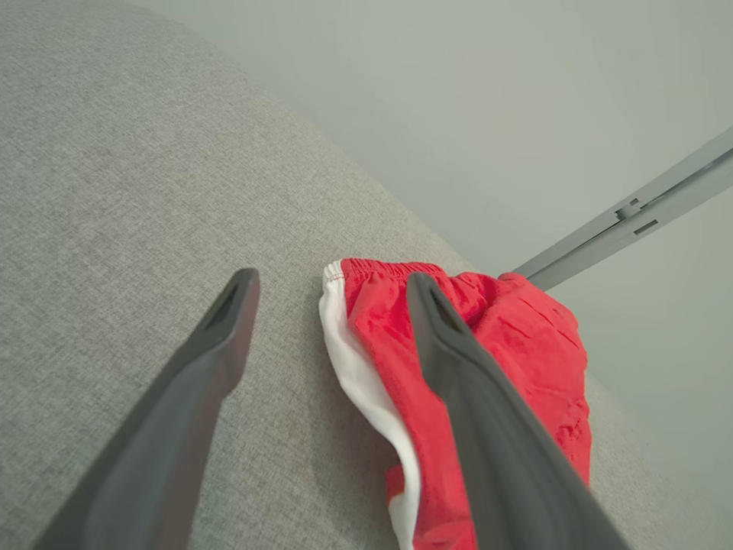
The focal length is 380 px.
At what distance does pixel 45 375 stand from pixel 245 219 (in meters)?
0.121

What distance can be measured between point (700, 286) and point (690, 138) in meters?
0.251

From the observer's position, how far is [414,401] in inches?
5.85

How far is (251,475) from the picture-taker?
0.449ft

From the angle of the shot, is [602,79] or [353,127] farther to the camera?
[353,127]

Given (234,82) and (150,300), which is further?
(234,82)

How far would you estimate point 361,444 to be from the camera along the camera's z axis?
17.4cm

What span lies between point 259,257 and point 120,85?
0.466 feet

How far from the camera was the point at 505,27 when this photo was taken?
50.7cm

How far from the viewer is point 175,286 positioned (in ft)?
0.512

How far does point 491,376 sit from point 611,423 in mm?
380

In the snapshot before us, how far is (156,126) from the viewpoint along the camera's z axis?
0.203 meters

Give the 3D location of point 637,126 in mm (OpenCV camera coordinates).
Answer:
(377, -208, 547)

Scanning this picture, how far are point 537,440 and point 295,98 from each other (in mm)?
653

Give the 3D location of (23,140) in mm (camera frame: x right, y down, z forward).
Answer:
(-157, -62, 147)

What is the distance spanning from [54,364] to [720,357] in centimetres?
93.4

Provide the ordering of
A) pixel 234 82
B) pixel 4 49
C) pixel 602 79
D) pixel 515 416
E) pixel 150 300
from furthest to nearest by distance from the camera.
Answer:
pixel 602 79
pixel 234 82
pixel 4 49
pixel 150 300
pixel 515 416

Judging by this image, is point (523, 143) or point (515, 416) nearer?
point (515, 416)

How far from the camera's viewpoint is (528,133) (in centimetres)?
57.8

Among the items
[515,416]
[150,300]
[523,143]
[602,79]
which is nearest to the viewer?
[515,416]

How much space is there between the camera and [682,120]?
20.92 inches

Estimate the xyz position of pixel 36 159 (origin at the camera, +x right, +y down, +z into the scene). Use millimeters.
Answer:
(-148, -52, 146)

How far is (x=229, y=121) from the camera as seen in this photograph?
0.252 meters
